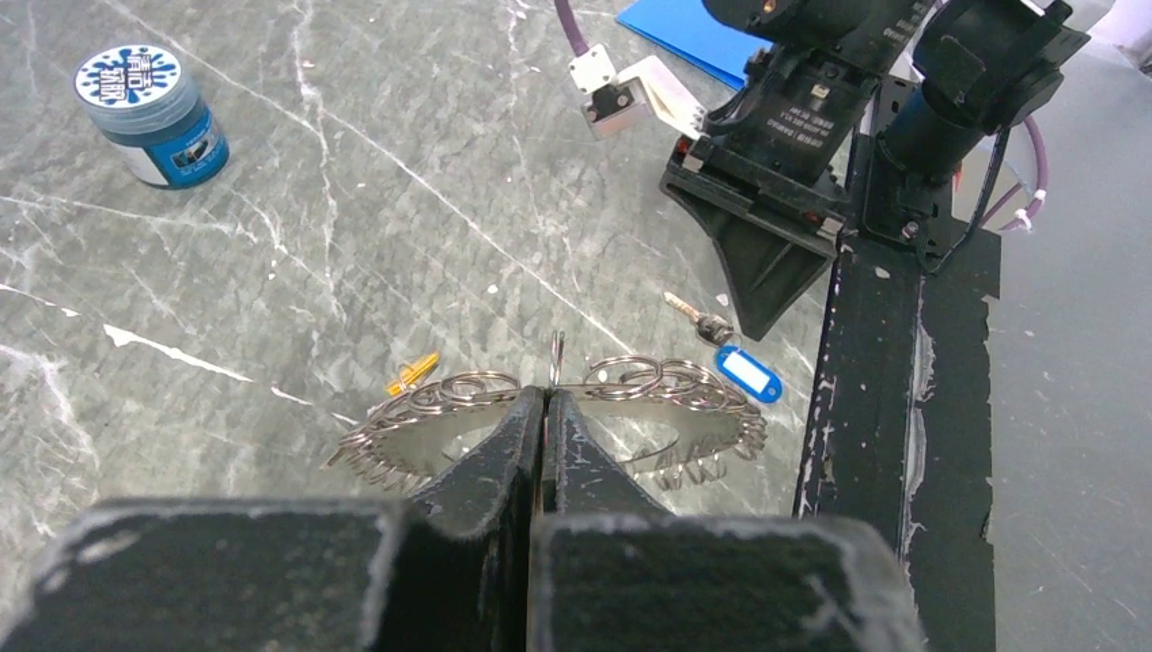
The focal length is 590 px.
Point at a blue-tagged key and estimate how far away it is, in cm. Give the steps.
Location: (738, 366)
Opposite edges: (717, 350), (780, 397)
Size in pixels = √((780 - 717)² + (397 - 350)²) = 79 px
Real size ≈ 5.0 cm
Distance = focal length · real size / size in pixels = 590 · 5.0 / 79 = 37.3 cm
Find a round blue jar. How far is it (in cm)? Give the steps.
Location: (146, 107)
Opposite edges: (113, 146), (194, 85)
Size in pixels = √((194 - 113)² + (146 - 85)²) = 101 px
Real size ≈ 6.4 cm
Distance = focal length · real size / size in pixels = 590 · 6.4 / 101 = 37.4 cm
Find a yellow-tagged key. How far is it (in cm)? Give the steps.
Location: (417, 370)
Opposite edges: (388, 393), (438, 353)
Size in pixels = √((438 - 388)² + (393 - 353)²) = 64 px
Real size ≈ 3.9 cm
Distance = focal length · real size / size in pixels = 590 · 3.9 / 64 = 36.0 cm
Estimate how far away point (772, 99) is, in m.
0.283
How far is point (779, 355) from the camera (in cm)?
39.7
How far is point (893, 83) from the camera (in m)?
0.529
